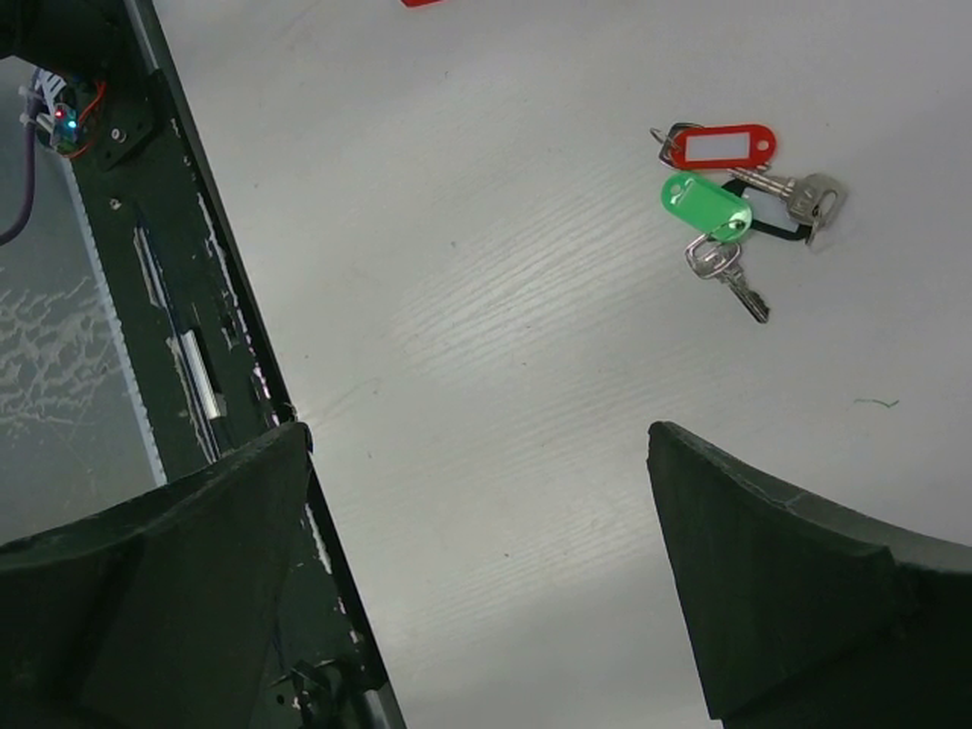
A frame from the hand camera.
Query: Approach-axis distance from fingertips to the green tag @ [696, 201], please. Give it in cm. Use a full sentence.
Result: Depth-wise, along the approach, the green tag @ [696, 201] lies in front of the fingers by 16.9 cm.
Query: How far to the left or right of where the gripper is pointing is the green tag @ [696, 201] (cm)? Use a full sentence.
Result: The off-center distance of the green tag @ [696, 201] from the gripper centerline is 10.8 cm right.
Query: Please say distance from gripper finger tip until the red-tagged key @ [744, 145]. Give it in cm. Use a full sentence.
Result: From the fingertips, the distance to the red-tagged key @ [744, 145] comes to 22.9 cm.
